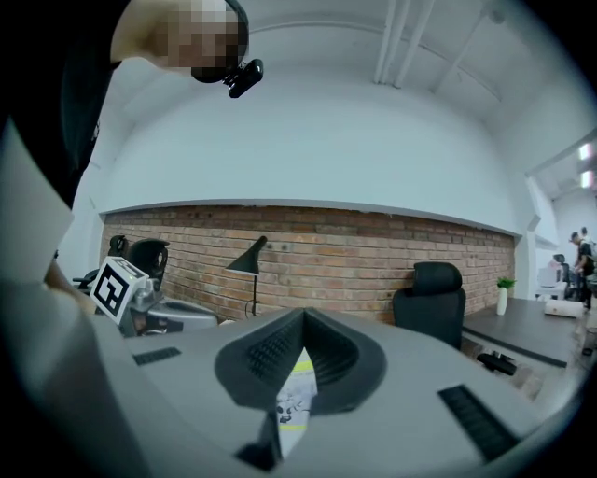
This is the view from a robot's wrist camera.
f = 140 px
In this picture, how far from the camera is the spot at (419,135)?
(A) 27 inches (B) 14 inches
A
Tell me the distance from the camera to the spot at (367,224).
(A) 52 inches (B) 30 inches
B
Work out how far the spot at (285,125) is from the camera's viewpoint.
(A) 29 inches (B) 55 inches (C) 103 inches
A
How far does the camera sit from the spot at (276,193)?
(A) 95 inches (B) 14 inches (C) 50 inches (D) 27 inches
D
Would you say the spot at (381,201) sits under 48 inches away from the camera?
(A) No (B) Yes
B
